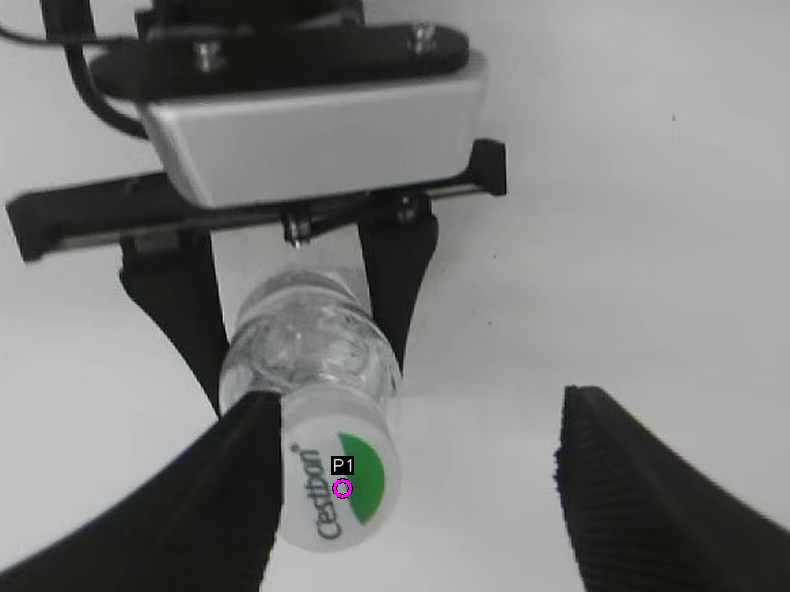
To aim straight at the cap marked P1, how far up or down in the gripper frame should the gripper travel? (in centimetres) 2.2 down
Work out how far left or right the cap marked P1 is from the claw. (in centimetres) 1.8 left
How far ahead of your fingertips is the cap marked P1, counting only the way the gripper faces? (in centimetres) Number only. 1.4
